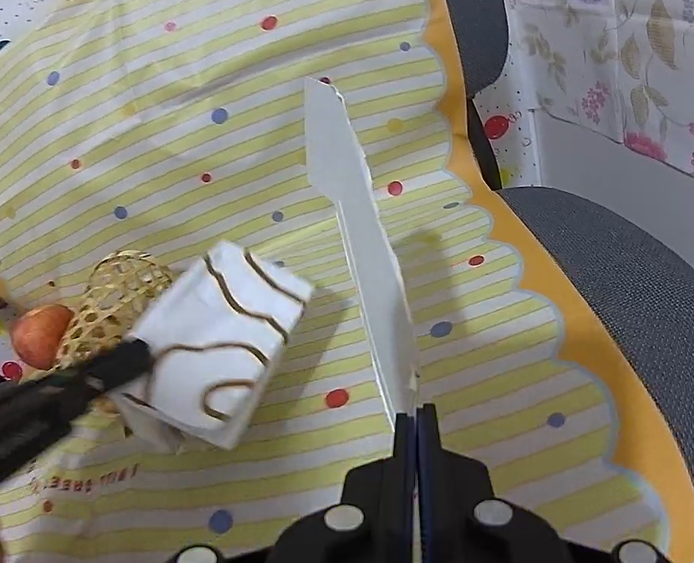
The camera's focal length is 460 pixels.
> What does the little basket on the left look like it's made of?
It seems to be woven from thin strips of bamboo or a similar plant material.
> which is deeper the spot at pixel (x=631, y=504) or the spot at pixel (x=266, y=411)
The spot at pixel (x=266, y=411)
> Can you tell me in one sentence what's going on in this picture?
A black gripper holds a flat white knife-shaped piece upright over a striped, dotted cloth, while a white block with brown wavy lines, a woven basket and a reddish round fruit sit to the left.
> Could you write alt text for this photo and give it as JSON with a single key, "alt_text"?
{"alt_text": "Black gripper holding a white knife-shaped cutout above a yellow-striped, polka-dot cloth, near a white block with brown lines and a small woven basket."}
